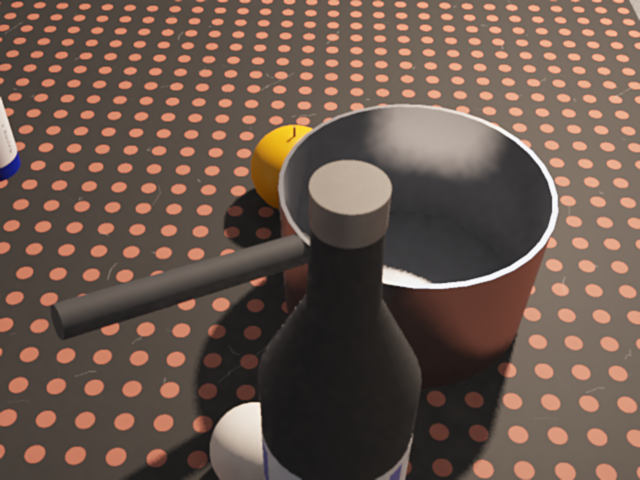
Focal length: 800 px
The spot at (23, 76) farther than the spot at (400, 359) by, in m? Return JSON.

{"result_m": 0.524}

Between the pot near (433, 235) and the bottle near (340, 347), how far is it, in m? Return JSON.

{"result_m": 0.386}

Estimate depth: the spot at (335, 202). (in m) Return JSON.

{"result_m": 0.283}

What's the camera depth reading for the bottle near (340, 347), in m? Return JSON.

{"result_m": 0.326}

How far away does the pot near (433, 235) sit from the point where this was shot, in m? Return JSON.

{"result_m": 0.698}

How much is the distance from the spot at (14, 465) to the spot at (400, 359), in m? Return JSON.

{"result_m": 0.325}

